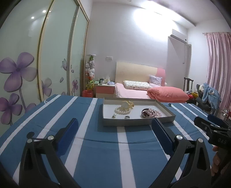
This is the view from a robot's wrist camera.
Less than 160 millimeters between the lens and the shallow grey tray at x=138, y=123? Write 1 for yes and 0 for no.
0
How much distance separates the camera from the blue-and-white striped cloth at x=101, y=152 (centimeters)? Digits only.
19.4
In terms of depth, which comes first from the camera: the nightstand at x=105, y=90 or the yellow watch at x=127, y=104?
yellow watch
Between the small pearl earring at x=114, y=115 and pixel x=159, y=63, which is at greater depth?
pixel x=159, y=63
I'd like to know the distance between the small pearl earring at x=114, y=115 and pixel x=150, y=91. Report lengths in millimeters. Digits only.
1412
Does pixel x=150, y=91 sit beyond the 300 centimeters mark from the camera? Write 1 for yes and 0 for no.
0
